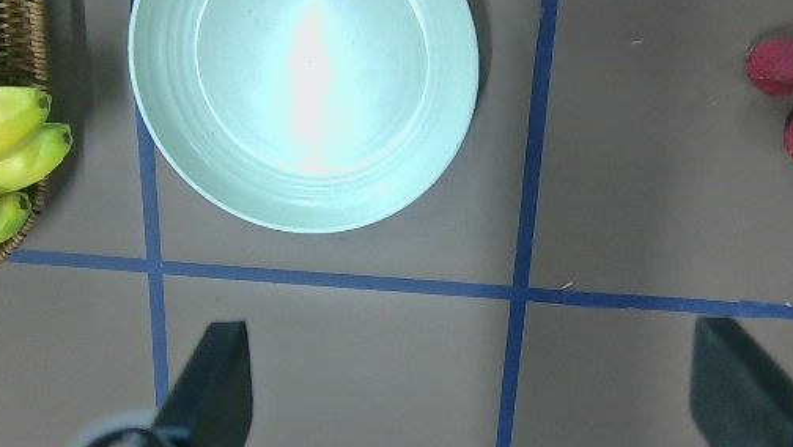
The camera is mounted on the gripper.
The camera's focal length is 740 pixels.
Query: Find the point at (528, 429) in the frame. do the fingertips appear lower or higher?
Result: higher
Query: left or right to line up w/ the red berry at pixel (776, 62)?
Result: right
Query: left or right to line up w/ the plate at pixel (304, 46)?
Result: left
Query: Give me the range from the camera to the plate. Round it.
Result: 0.43 meters
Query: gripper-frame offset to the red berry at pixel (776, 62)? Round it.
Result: right: 0.17 meters, up: 0.04 meters and forward: 0.25 meters
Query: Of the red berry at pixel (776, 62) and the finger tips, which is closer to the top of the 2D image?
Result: the red berry at pixel (776, 62)
